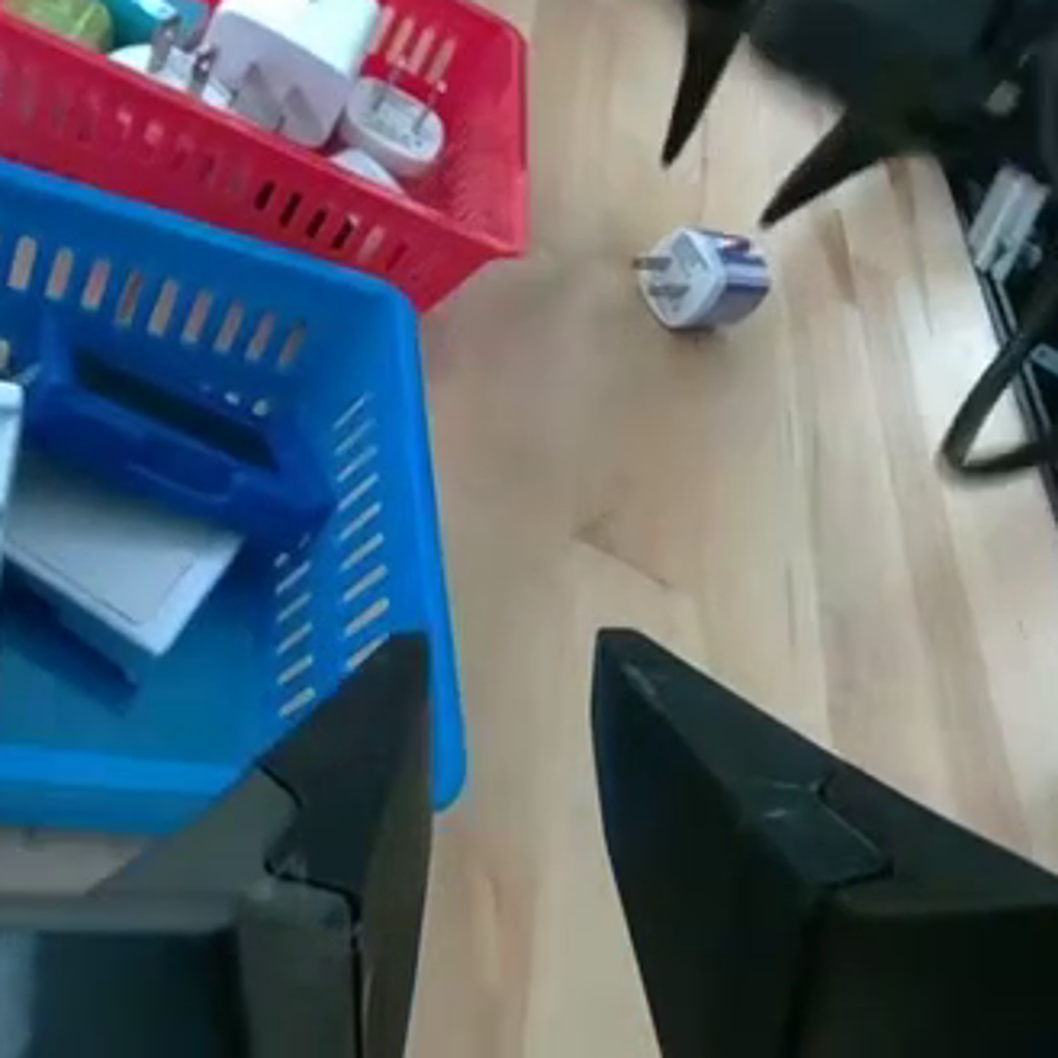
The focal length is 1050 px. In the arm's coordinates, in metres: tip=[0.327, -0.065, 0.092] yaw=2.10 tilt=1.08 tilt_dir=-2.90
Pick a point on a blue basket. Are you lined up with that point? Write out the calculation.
Blue basket: at (246, 319)
Spot straight below the gripper: (199, 927)
Error right in the picture ~ -0.018 m (measured parallel to the ground, though from here the point appears right of the landing spot)
Error up in the picture ~ 0.109 m
Picture right, in the arm's axes = (cos(yaw), sin(yaw)) = (cos(2.10), sin(2.10)) = (-0.505, 0.863)
Picture up, in the arm's axes = (-sin(yaw), cos(yaw)) = (-0.863, -0.505)
Move = error right * picture right + error up * picture up = -0.018 * (-0.505, 0.863) + 0.109 * (-0.863, -0.505) = (-0.085, -0.071) m
Goal = tip + move = (0.327, -0.065) + (-0.085, -0.071) = (0.242, -0.136) m
Length of the move = sqrt((-0.085)**2 + (-0.071)**2) = 0.111 m
Lined up (within 0.02 m)? 0.111 >= 0.02, so no
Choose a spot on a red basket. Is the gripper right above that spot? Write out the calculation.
Red basket: at (24, 94)
Spot straight below the gripper: (199, 927)
Error right in the picture ~ -0.074 m
Error up in the picture ~ 0.157 m
Picture right, in the arm's axes = (cos(yaw), sin(yaw)) = (cos(2.10), sin(2.10)) = (-0.505, 0.863)
Picture up, in the arm's axes = (-sin(yaw), cos(yaw)) = (-0.863, -0.505)
Move = error right * picture right + error up * picture up = -0.074 * (-0.505, 0.863) + 0.157 * (-0.863, -0.505) = (-0.098, -0.143) m
Goal = tip + move = (0.327, -0.065) + (-0.098, -0.143) = (0.229, -0.208) m
Length of the move = sqrt((-0.098)**2 + (-0.143)**2) = 0.173 m
Lined up (within 0.02 m)? 0.173 >= 0.02, so no
